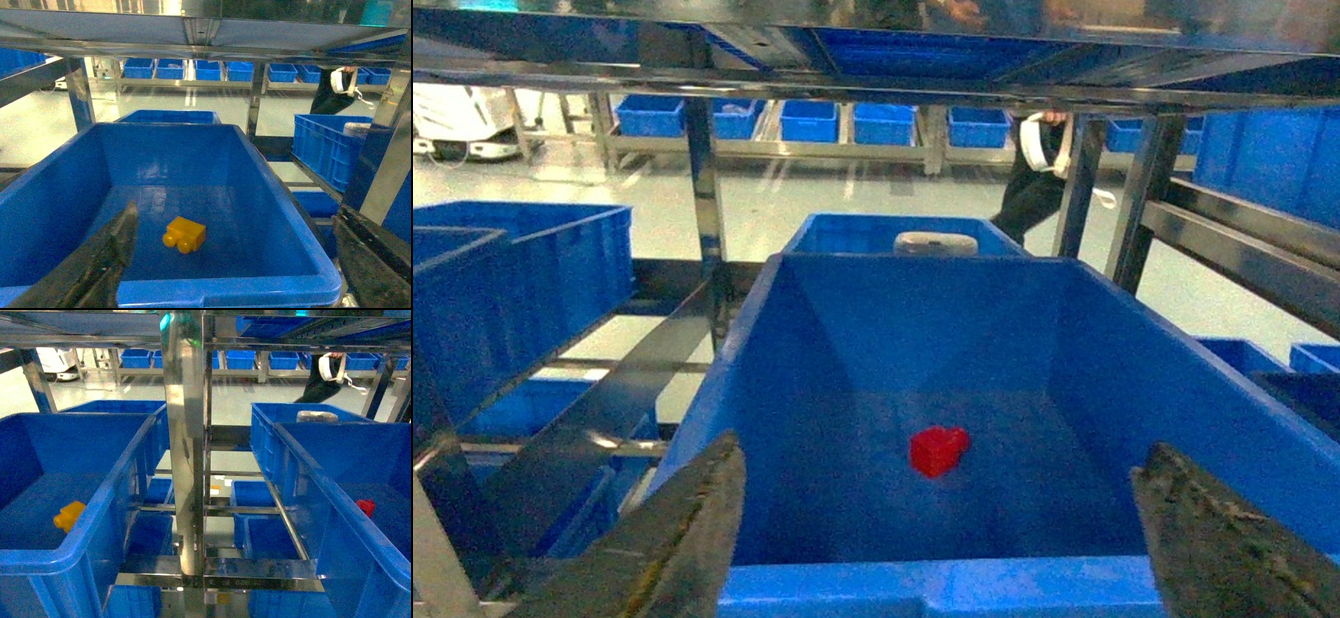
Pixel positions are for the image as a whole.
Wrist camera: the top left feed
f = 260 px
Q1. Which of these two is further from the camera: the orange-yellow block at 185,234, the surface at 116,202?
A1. The surface at 116,202 is the farther one.

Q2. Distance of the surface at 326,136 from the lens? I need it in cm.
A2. 80.8cm.

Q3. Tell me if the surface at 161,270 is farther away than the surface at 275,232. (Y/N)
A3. Y

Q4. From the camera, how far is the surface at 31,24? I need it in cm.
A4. Roughly 29.7cm.

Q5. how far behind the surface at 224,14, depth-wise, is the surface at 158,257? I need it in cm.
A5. Something like 25.0cm.

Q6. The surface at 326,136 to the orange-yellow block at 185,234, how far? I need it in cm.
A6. It comes to 57.3cm.

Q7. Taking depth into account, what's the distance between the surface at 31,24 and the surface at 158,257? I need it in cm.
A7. The distance is about 38.3cm.

